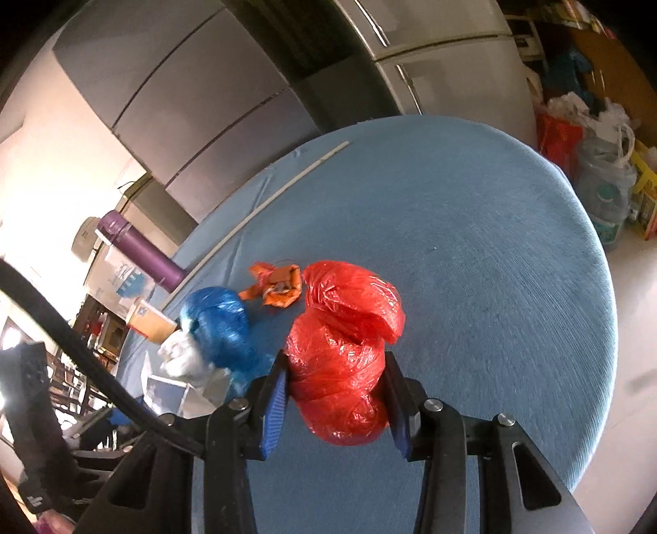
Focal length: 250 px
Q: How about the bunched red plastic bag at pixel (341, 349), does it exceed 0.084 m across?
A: nope
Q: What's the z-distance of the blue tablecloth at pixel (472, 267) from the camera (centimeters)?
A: It's about 18.5 cm away.
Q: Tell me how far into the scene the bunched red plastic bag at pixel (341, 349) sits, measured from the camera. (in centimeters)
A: 9.9 cm.
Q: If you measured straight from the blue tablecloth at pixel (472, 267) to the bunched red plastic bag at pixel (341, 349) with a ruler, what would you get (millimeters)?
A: Around 148 mm, point to point.
